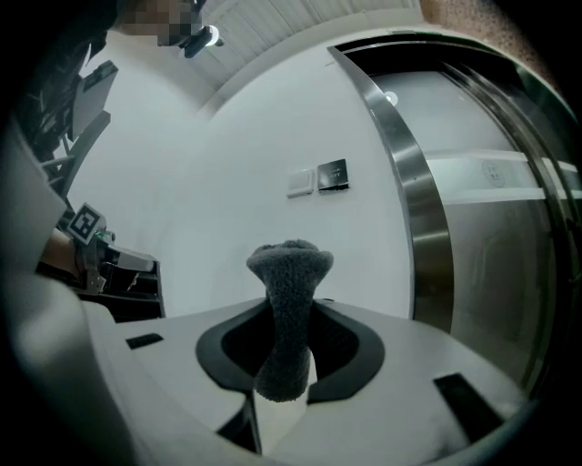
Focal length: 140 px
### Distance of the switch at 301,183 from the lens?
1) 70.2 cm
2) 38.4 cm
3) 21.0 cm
2)

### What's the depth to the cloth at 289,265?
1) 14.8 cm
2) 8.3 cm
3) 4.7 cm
2)

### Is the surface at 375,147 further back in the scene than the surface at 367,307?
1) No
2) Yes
2)

